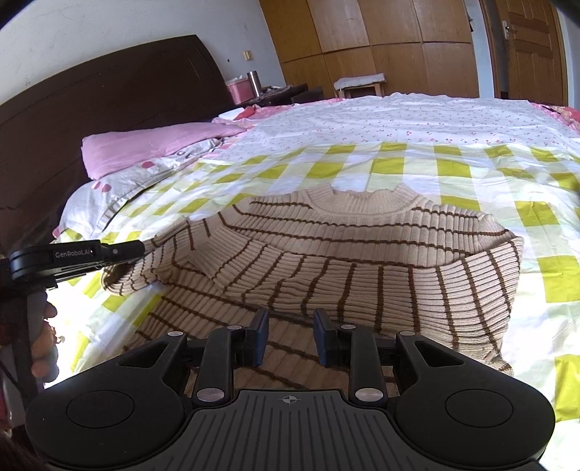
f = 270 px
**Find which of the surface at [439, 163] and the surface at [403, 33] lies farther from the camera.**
surface at [403, 33]

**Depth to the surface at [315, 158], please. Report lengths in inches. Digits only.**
20.5

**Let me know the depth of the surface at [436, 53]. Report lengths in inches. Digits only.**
56.9

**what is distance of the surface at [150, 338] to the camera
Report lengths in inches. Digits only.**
10.3

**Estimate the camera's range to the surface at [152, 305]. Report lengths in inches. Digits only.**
12.4

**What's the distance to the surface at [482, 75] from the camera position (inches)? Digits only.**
61.1

